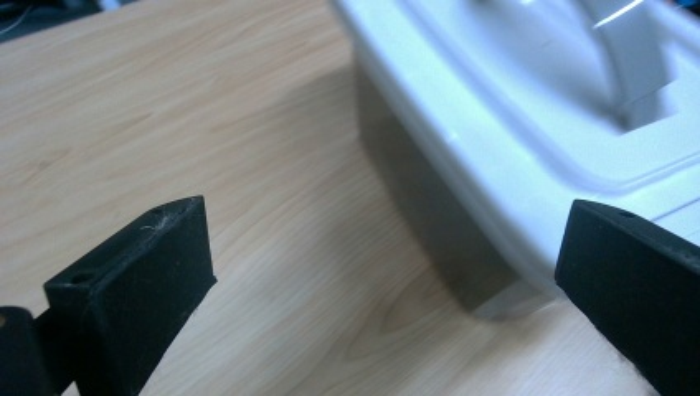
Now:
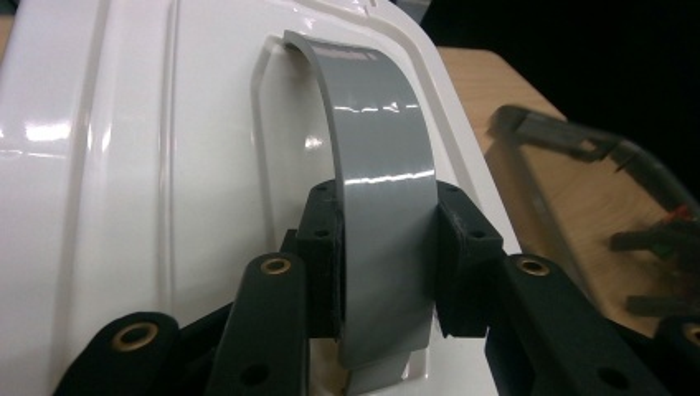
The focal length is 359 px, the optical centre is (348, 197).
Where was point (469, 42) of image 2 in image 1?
out of view
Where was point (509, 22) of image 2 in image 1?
out of view
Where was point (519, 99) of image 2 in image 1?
out of view
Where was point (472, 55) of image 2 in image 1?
out of view
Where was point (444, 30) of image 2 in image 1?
out of view
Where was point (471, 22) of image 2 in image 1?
out of view
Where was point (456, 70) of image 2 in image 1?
out of view
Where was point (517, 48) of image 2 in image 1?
out of view
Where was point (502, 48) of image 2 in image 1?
out of view
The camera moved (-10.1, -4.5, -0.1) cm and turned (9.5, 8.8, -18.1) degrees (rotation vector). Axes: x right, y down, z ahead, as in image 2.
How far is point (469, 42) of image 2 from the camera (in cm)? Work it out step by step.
Match in image 1: out of view, so can't triangulate
Estimated depth ≈ 101.8 cm
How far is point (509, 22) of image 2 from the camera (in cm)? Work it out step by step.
Match in image 1: out of view, so can't triangulate
Estimated depth ≈ 91.6 cm
